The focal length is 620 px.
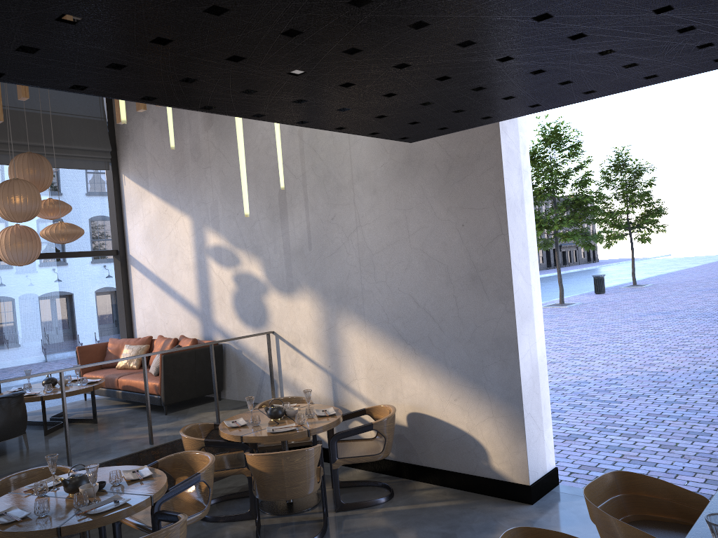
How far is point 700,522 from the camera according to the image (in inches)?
83.0

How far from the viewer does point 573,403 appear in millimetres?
8381

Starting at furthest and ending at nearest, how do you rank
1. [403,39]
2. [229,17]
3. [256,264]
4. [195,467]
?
1. [256,264]
2. [195,467]
3. [403,39]
4. [229,17]

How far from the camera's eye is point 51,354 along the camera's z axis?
8431 millimetres

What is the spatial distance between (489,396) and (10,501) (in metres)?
3.59

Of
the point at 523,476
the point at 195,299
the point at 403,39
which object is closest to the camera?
the point at 403,39

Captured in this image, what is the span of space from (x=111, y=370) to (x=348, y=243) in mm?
4059

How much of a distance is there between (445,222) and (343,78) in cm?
474

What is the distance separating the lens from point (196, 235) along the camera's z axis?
26.0 ft

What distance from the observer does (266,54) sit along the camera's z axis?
0.66 m

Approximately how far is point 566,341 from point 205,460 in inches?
427

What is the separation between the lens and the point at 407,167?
567cm

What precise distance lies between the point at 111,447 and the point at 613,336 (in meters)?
11.4

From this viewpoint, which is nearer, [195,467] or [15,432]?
[195,467]

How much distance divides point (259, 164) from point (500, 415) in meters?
3.80

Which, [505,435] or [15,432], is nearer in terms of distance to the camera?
[505,435]

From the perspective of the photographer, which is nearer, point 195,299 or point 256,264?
point 256,264

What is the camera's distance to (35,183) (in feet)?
23.3

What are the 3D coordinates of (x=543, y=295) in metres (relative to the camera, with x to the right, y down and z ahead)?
(8.57, 1.26, 28.95)

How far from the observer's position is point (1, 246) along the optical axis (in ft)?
22.9

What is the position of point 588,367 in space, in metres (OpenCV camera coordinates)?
(3.96, 1.70, 10.71)

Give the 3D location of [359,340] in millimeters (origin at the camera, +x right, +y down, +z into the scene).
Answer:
(3, 709, 6194)

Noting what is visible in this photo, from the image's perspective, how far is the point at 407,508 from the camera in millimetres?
5178
